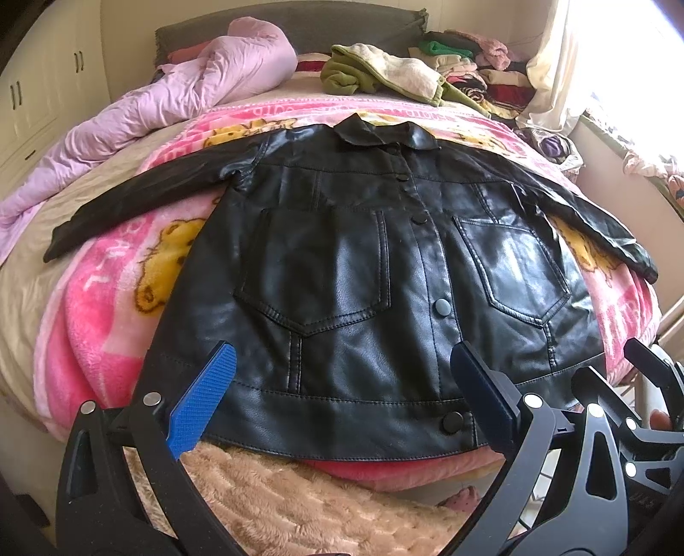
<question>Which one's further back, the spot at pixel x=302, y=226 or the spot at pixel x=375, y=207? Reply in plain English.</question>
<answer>Comparing the spot at pixel x=302, y=226 with the spot at pixel x=375, y=207, the object at greater depth is the spot at pixel x=375, y=207.</answer>
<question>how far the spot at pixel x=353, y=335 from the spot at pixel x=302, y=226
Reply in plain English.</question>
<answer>The 3D distance between the spot at pixel x=353, y=335 and the spot at pixel x=302, y=226 comes to 0.123m.</answer>
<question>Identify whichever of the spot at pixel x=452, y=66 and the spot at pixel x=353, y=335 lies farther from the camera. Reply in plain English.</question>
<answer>Of the two, the spot at pixel x=452, y=66 and the spot at pixel x=353, y=335, the farther is the spot at pixel x=452, y=66.</answer>
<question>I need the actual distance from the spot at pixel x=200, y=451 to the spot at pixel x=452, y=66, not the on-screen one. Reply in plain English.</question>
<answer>distance from the spot at pixel x=200, y=451 to the spot at pixel x=452, y=66 is roughly 1.974m</answer>
